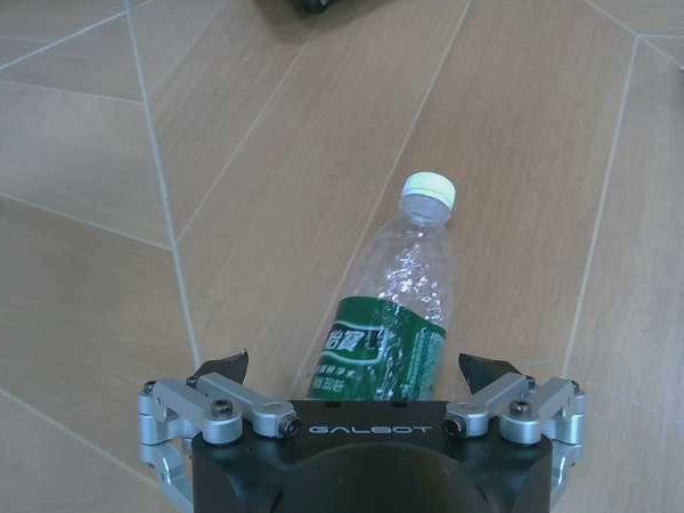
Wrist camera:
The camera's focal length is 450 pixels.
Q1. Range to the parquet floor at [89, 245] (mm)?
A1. 365 millimetres

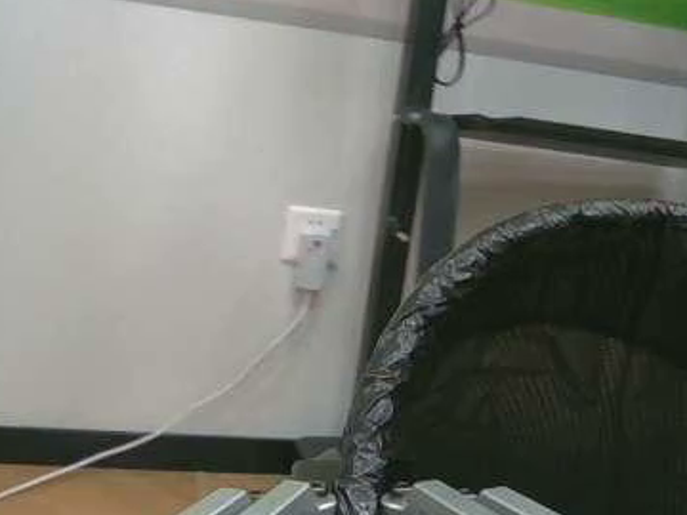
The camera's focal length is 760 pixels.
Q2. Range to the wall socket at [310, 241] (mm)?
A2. 1130 millimetres

